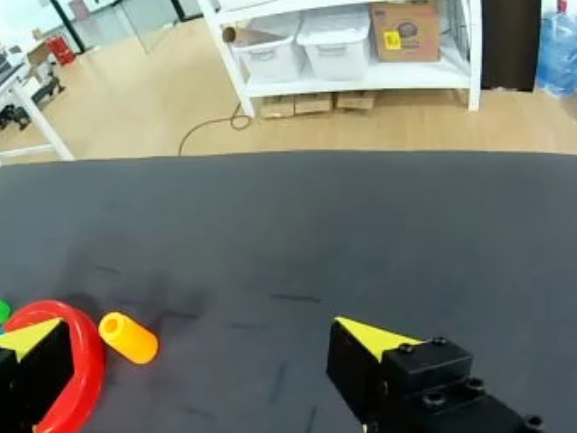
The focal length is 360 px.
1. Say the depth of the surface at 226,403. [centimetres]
about 25.5 centimeters
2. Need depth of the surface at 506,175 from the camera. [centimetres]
about 33.2 centimeters
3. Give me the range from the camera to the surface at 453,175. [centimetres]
about 34.9 centimeters
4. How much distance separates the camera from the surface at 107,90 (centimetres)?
about 250.5 centimeters
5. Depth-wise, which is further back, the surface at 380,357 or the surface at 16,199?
the surface at 16,199
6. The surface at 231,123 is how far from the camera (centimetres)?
about 174.7 centimeters
